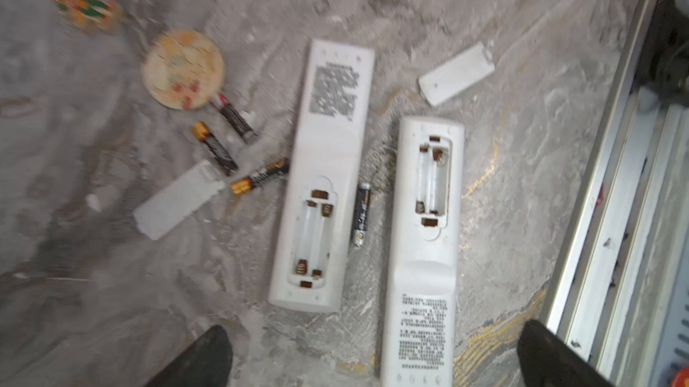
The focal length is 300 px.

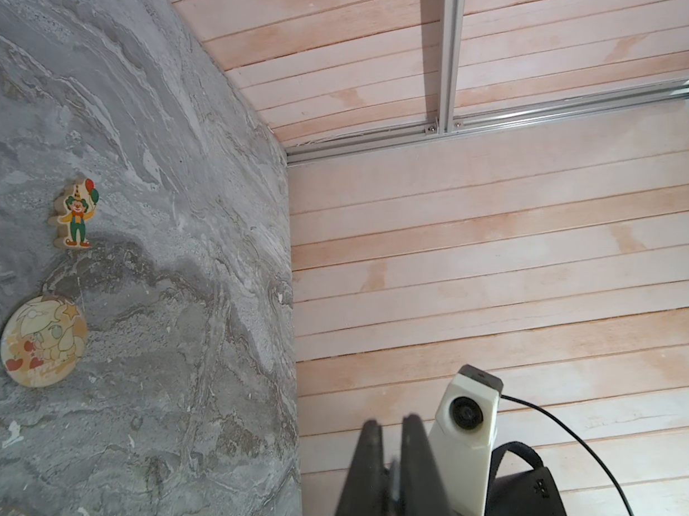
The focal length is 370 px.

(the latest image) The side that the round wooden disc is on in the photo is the left.
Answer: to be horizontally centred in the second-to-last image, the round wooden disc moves right.
